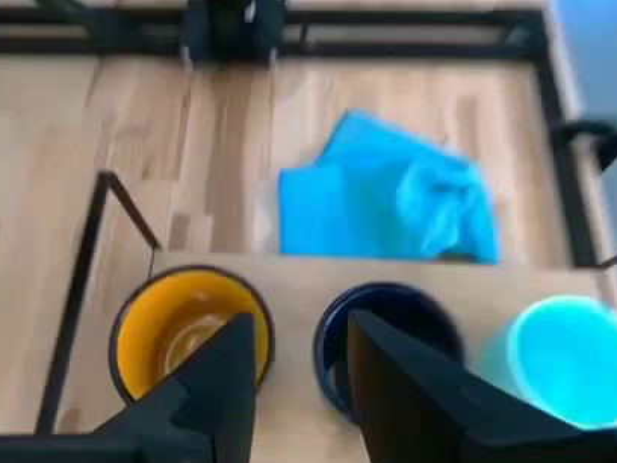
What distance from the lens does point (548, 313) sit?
0.356m

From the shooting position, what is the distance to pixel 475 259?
1.571 ft

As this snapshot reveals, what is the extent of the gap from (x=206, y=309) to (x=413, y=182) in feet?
0.791

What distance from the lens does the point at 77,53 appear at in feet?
1.984

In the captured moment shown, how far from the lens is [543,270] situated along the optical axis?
457 millimetres

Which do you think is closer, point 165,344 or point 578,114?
point 165,344

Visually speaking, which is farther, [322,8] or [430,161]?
[322,8]

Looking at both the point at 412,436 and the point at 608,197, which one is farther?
the point at 608,197

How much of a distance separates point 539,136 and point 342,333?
1.187 feet

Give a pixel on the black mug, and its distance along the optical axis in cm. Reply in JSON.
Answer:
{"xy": [415, 310], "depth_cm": 35.3}

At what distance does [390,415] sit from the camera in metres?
0.080

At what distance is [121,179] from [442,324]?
0.374m

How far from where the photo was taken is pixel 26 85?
1.907ft

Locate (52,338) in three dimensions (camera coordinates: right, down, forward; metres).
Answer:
(-0.250, 0.104, 0.451)

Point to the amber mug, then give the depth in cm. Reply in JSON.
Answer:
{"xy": [176, 326], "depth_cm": 36.8}

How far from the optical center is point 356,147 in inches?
21.19

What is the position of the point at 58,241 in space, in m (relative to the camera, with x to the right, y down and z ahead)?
(-0.266, 0.010, 0.495)

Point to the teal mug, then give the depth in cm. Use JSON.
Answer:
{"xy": [575, 359], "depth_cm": 36.7}

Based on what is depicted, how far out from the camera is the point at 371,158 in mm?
525

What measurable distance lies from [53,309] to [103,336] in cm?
6.1
